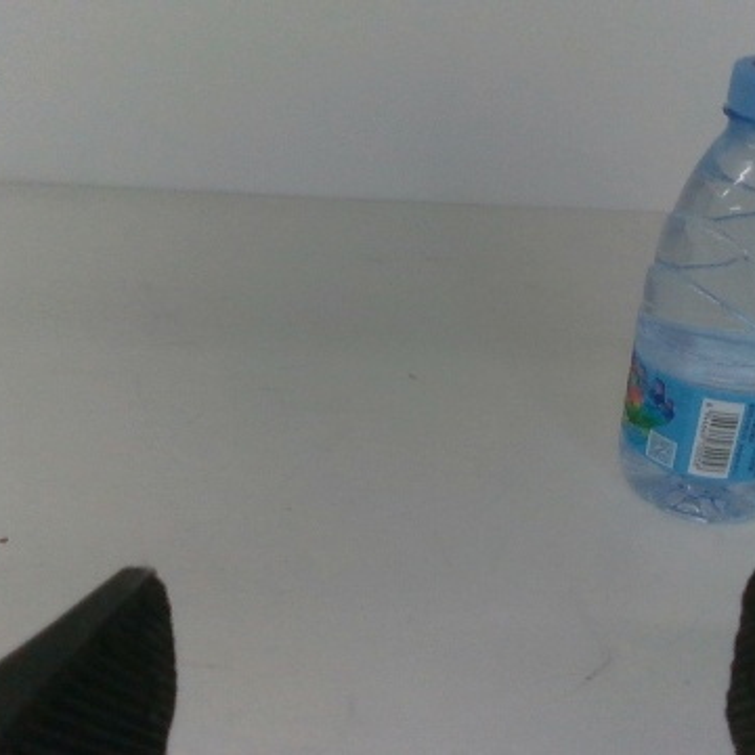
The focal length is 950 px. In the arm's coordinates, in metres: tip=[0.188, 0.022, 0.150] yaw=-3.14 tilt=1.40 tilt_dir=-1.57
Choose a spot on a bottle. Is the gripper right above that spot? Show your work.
Bottle: at (741, 275)
Spot straight below the gripper: below the image
Offset right in the image ≈ 0.102 m
Offset up in the image ≈ 0.204 m
Image right, in the arm's axes = (cos(yaw), sin(yaw)) = (cos(-3.14), sin(-3.14)) = (-1.000, -0.002)
Image up, in the arm's axes = (-sin(yaw), cos(yaw)) = (0.002, -1.000)
Move = offset right * image right + offset up * image up = 0.102 * (-1.000, -0.002) + 0.204 * (0.002, -1.000) = (-0.102, -0.204) m
Target = tip + move = (0.188, 0.022) + (-0.102, -0.204) = (0.086, -0.182) m
Distance to move = sqrt((-0.102)^2 + (-0.204)^2) = 0.228 m
Lined up (within 0.02 m)? 0.228 >= 0.02, so no
